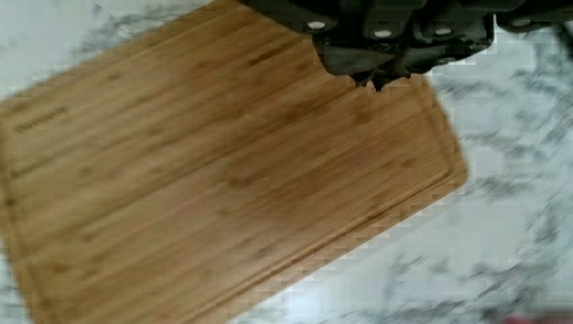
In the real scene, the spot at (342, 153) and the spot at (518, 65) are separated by 22.3cm, point to point.
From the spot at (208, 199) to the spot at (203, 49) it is 15.7cm.
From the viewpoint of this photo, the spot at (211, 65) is 42.5cm away.
